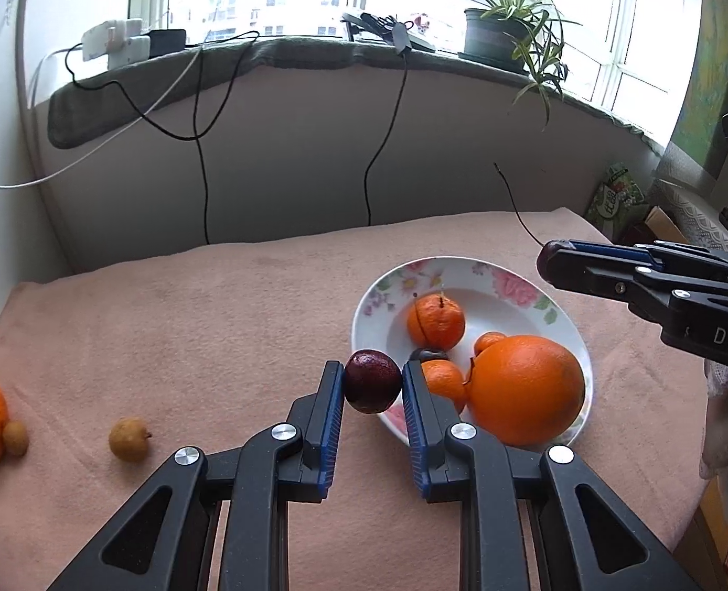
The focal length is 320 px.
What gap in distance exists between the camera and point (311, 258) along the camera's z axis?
0.298 metres

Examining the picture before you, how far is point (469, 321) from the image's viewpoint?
25.1 centimetres

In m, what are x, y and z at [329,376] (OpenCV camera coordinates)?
(-0.012, 0.028, 0.109)

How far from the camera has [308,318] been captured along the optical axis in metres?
0.246

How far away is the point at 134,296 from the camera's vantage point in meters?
0.239

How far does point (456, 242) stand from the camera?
33.9 centimetres

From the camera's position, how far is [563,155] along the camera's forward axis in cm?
56.2

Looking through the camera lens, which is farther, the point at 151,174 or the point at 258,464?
the point at 151,174

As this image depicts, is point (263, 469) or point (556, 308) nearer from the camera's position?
point (263, 469)

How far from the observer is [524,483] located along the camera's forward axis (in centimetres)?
6.3

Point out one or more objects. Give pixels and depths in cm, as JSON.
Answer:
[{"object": "pink cloth", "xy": [196, 317], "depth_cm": 23.2}]

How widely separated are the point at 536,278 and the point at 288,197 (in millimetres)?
332

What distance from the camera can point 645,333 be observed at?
0.261 metres

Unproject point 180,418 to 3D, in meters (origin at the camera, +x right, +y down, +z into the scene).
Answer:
(-0.119, 0.080, 0.174)

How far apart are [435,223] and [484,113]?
25.1 centimetres

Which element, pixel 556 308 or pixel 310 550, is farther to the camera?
pixel 556 308

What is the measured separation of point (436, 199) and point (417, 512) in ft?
1.557

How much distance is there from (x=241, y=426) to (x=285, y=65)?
1.235ft
